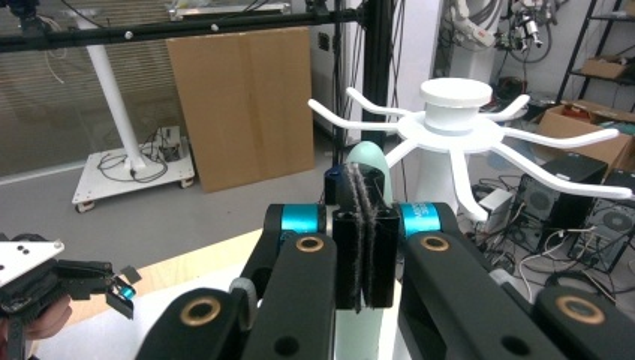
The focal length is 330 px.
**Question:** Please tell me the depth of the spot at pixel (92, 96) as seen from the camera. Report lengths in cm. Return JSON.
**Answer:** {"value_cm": 217.5}

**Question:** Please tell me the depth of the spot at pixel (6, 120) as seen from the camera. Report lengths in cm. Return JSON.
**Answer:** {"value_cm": 204.4}

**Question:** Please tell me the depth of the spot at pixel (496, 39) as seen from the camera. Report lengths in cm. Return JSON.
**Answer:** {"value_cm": 241.0}

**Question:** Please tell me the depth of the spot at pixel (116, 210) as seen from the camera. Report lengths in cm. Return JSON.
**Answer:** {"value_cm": 186.3}

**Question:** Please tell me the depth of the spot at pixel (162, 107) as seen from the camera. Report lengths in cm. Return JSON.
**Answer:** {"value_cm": 229.9}

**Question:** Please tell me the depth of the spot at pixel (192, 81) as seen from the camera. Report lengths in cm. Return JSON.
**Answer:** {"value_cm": 166.0}

